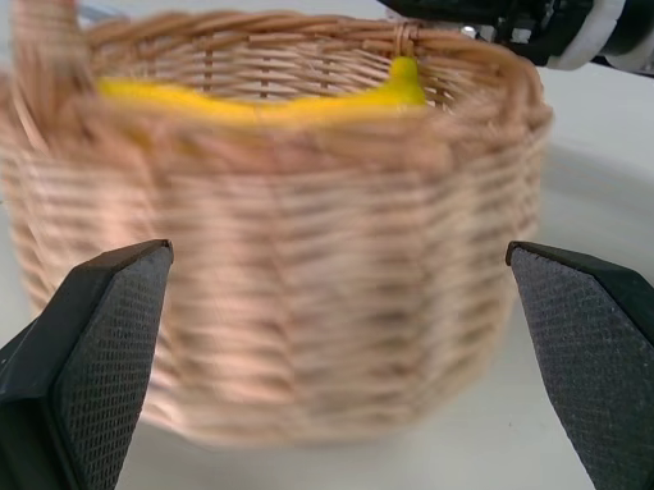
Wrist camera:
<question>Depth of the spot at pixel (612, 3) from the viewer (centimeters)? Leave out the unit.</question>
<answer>21.5</answer>
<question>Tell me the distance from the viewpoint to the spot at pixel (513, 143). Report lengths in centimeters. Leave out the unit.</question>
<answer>14.0</answer>
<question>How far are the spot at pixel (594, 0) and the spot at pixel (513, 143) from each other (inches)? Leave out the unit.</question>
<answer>4.9</answer>
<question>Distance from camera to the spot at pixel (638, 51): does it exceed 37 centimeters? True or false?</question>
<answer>False.</answer>
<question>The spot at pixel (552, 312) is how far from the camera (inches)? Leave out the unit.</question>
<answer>3.6</answer>
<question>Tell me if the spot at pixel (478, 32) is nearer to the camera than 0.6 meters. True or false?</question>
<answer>True.</answer>
